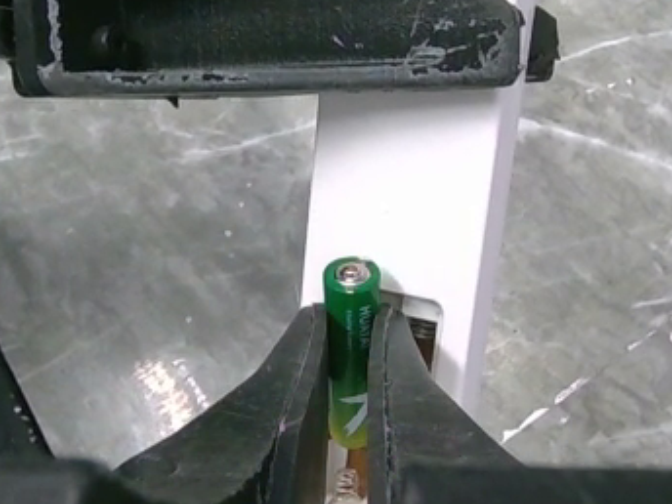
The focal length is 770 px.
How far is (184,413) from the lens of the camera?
34.7cm

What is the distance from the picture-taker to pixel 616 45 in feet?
1.227

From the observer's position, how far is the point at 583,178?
355 mm

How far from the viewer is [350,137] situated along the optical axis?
0.469 feet

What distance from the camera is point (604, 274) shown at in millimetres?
340

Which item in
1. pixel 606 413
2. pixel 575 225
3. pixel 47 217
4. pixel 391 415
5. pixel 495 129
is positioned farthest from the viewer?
pixel 47 217

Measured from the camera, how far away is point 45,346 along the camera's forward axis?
365mm

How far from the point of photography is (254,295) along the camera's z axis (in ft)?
1.178

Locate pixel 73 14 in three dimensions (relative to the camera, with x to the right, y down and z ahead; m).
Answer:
(-0.046, -0.042, 0.136)

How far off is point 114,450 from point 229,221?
0.115 metres

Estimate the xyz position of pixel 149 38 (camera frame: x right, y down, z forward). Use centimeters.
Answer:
(-3.5, -4.0, 14.4)

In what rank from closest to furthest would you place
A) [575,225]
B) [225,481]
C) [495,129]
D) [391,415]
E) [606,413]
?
[225,481] < [391,415] < [495,129] < [606,413] < [575,225]

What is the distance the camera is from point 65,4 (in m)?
0.135

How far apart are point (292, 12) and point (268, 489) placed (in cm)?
9.0

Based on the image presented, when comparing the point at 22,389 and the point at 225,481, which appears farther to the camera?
the point at 22,389

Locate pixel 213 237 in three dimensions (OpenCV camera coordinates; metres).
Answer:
(-0.058, -0.007, 0.371)

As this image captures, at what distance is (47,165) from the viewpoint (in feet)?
1.297

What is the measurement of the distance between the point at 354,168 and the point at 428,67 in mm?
26

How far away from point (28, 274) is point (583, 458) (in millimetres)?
269

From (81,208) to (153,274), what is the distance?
5.3cm

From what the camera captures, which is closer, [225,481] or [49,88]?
[225,481]

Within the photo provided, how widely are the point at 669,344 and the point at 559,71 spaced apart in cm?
14.2

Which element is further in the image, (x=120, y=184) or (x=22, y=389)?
(x=120, y=184)
